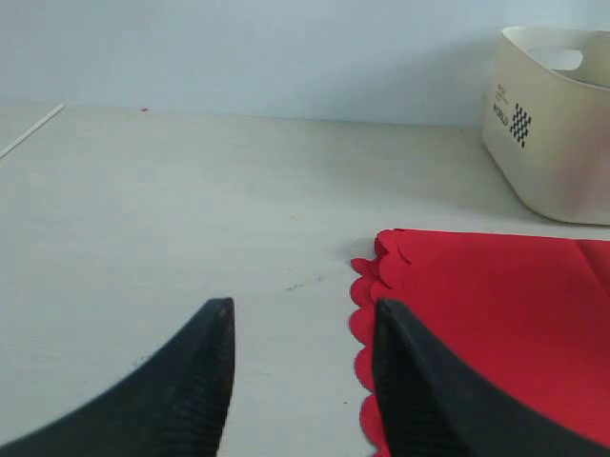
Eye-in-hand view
cream bin (x, y) = 553,143
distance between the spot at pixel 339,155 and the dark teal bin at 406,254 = not in this picture
